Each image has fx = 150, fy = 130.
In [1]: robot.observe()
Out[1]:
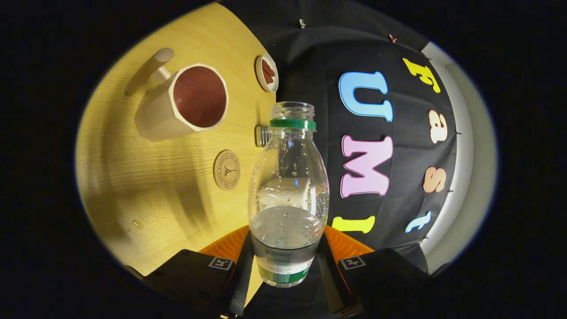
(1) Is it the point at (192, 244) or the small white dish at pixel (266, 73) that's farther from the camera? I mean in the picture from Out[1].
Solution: small white dish at pixel (266, 73)
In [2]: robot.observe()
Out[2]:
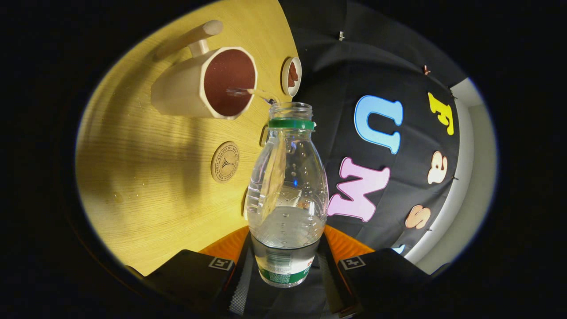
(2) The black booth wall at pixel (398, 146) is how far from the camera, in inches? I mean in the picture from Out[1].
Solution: 23.1
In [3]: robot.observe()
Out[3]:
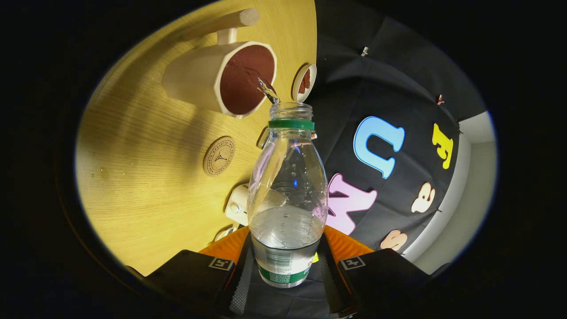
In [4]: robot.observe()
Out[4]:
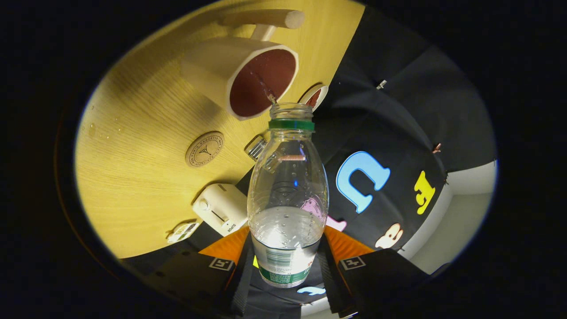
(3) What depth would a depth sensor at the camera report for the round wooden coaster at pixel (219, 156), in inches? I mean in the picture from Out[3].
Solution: 11.1
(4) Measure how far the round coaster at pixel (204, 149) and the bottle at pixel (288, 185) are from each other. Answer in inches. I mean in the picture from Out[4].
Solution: 9.8
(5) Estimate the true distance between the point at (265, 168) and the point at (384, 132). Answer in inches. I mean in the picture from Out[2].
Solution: 29.3
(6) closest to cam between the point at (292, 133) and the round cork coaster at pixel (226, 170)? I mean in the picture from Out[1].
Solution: point at (292, 133)
